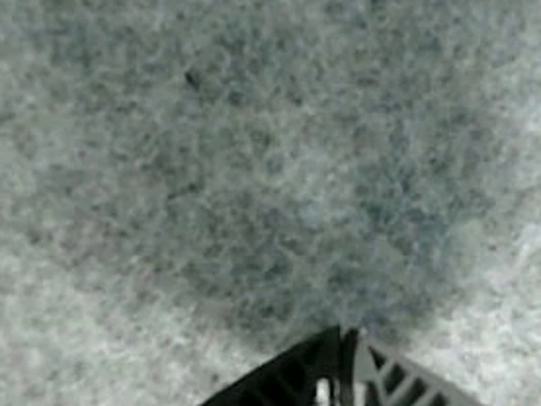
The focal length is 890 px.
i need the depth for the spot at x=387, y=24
4.5 inches
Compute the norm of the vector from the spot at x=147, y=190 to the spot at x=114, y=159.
0.2 inches
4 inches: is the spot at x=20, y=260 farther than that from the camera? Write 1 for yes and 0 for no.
1
